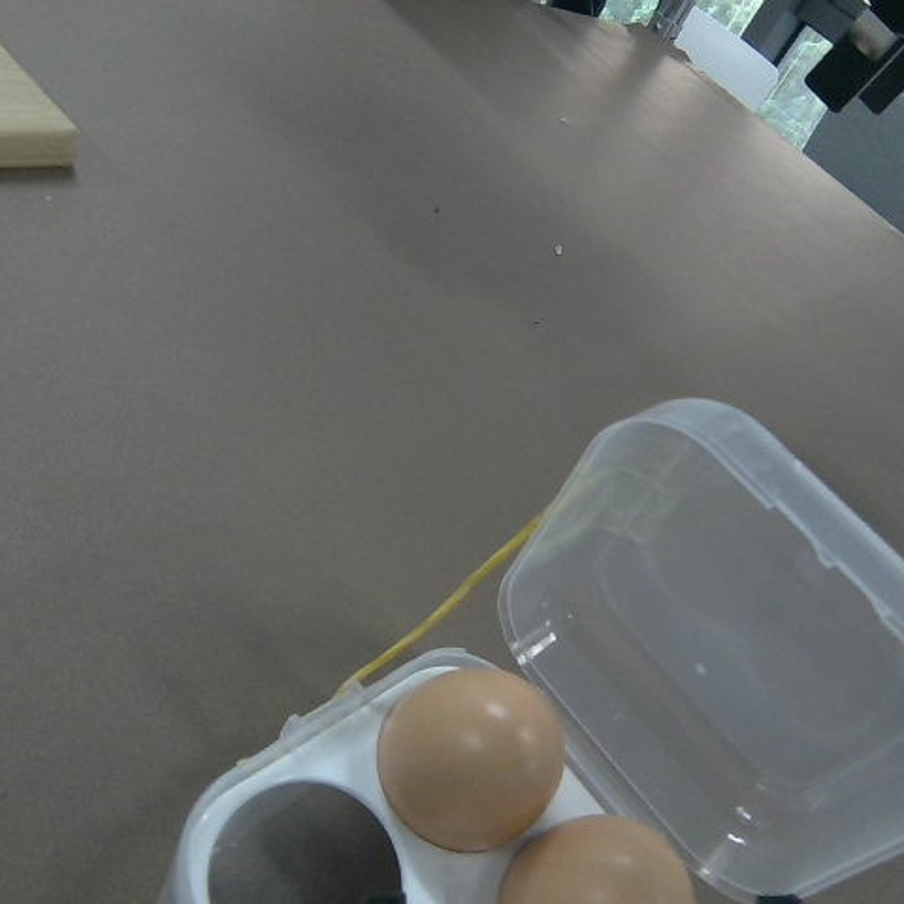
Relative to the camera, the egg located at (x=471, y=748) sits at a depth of 8 inches.
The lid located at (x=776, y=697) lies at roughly 8 inches from the camera.
